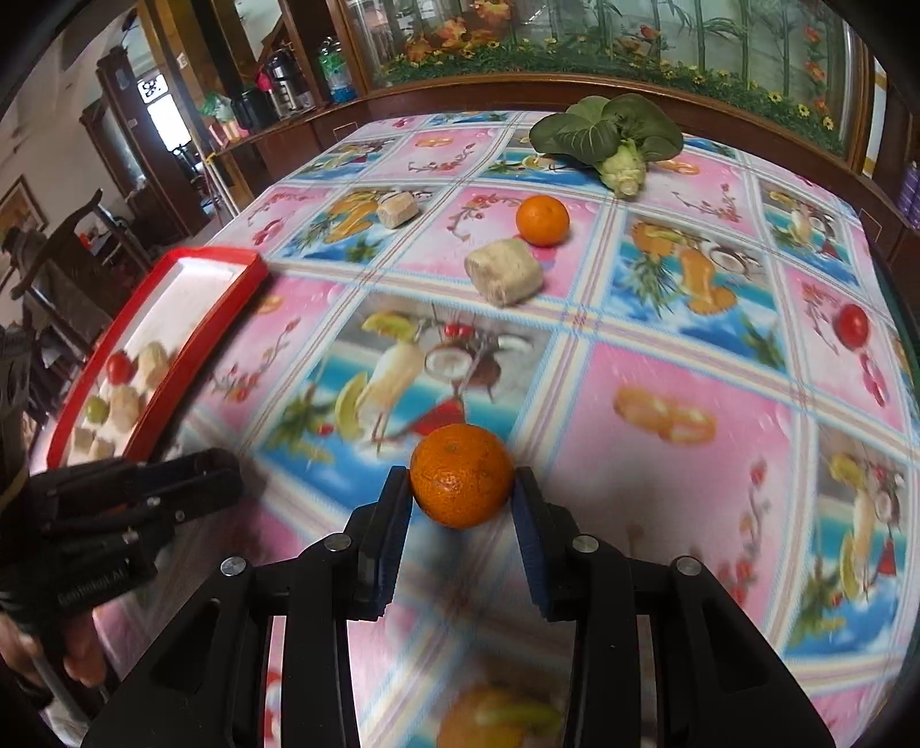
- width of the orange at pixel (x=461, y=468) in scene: 3.3cm
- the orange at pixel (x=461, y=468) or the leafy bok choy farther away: the leafy bok choy
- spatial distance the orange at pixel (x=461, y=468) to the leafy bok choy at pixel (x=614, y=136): 27.9cm
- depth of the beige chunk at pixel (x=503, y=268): 17.1cm
